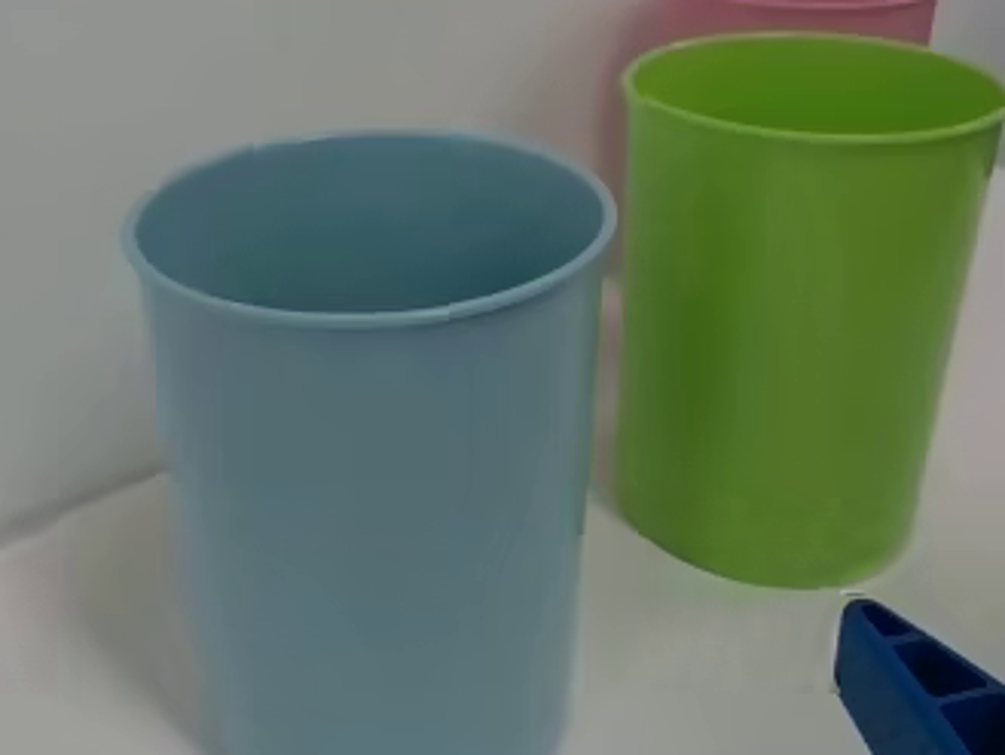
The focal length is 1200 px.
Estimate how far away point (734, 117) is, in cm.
61.5
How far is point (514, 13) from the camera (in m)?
0.720
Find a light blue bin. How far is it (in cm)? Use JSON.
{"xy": [377, 420], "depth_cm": 35.4}
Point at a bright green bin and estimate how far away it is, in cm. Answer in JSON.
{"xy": [795, 264], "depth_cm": 49.7}
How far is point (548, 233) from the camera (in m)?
0.450
